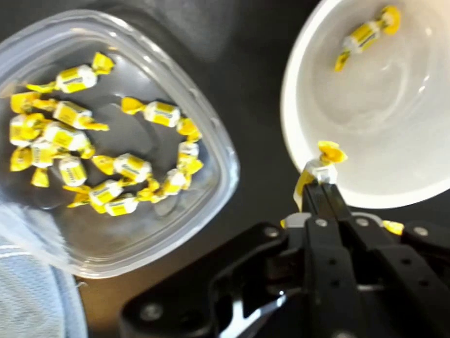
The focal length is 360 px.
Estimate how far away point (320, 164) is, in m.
0.18
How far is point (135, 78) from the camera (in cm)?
27.0
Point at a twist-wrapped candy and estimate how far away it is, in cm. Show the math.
Location: (77, 78)
Endpoints: (45, 92), (112, 61)
Apparent span = √((112 - 45)² + (92 - 61)²) = 74 px
Real span ≈ 5.8 cm
Distance from the camera = focal length · real span / apparent span = 360 · 5.8 / 74 = 28.2 cm
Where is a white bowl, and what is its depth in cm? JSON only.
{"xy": [420, 106], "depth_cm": 28.9}
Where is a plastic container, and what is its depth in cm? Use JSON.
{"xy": [94, 244], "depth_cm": 33.1}
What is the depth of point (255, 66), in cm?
27.9
